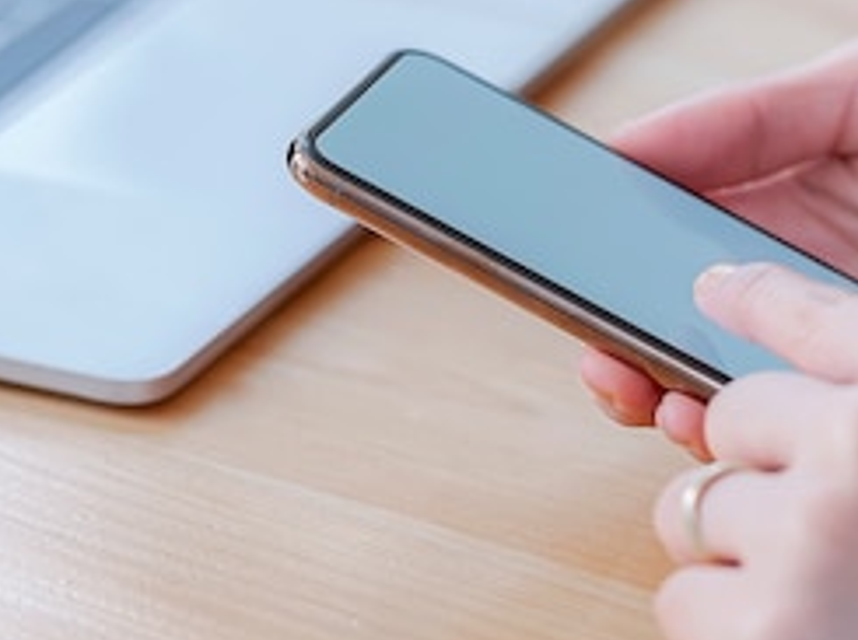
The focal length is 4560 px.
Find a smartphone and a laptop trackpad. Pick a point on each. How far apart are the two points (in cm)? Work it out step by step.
Smartphone: at (541, 218), depth ≈ 88.0 cm
Laptop trackpad: at (222, 85), depth ≈ 100.5 cm
Gap in the image plane ≈ 7.9 cm
Depth gap = 100.5 − 88.0 = 12.5 cm
Total distance = √(gap in the image plane² + depth gap²) = √(7.9² + 12.5²) = 14.8 cm
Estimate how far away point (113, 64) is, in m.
1.01
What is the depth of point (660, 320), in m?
0.87
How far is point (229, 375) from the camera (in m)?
0.92
